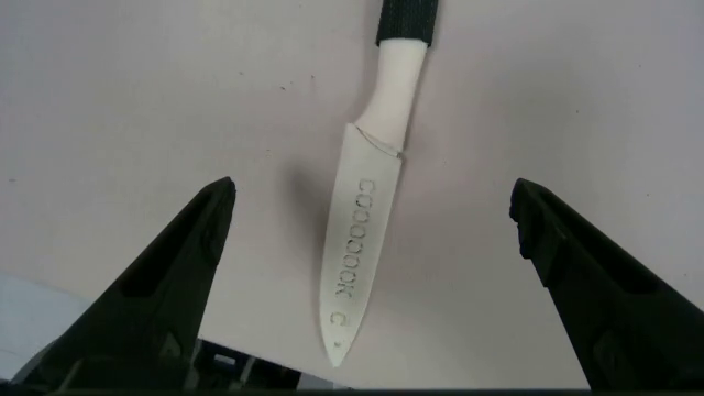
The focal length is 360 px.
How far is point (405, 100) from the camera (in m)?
0.136
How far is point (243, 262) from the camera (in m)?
0.157
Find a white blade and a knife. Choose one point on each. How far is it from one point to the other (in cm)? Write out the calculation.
White blade: at (370, 161), depth ≈ 14.1 cm
Knife: at (375, 135), depth ≈ 13.9 cm
Difference in the image plane ≈ 1.0 cm
Depth difference = 14.1 - 13.9 = 0.2 cm
Distance = √(difference in the image plane² + depth difference²) = √(1.0² + 0.2²) = 1.0 cm
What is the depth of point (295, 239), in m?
0.152
